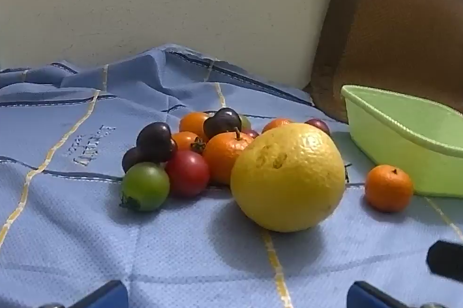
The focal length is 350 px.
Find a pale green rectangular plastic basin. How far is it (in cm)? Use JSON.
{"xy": [451, 156], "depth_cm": 23.2}
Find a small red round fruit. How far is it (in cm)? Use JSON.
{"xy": [187, 171], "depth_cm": 21.4}
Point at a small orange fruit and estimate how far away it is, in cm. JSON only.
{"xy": [388, 189], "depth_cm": 23.4}
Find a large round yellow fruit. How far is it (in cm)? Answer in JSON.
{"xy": [289, 177], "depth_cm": 17.7}
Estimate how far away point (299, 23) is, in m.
0.453
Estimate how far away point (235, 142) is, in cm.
23.4
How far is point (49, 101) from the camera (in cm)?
35.1
